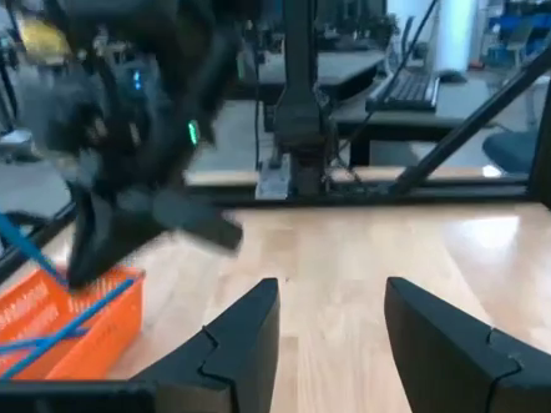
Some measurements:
the orange tray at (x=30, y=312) along-axis distance ahead of gripper = 8.9 inches
in-plane offset from the gripper axis to the orange tray = Left by 10.3 inches / down by 5.7 inches
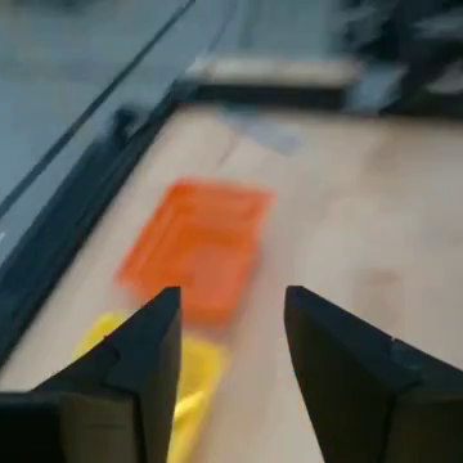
the orange tray at (x=197, y=245) along-axis distance ahead of gripper = 13.5 inches
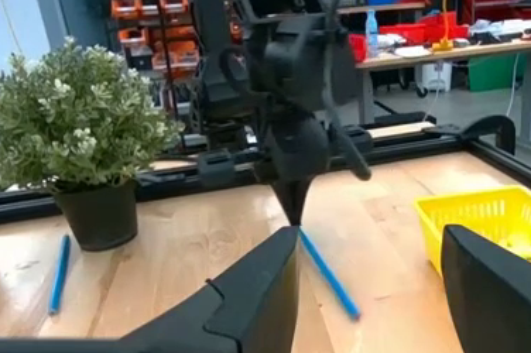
the potted plant along-axis distance ahead of gripper = 12.6 inches
